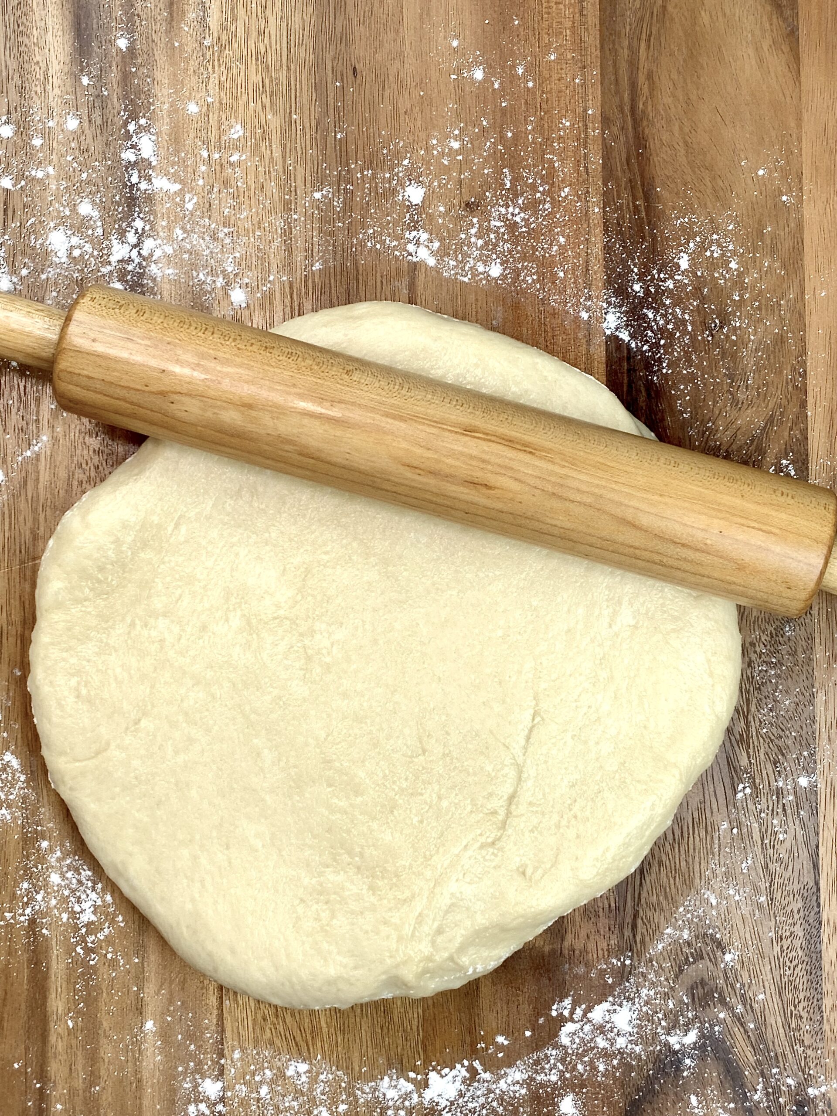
The true width of the dough is 240 mm.
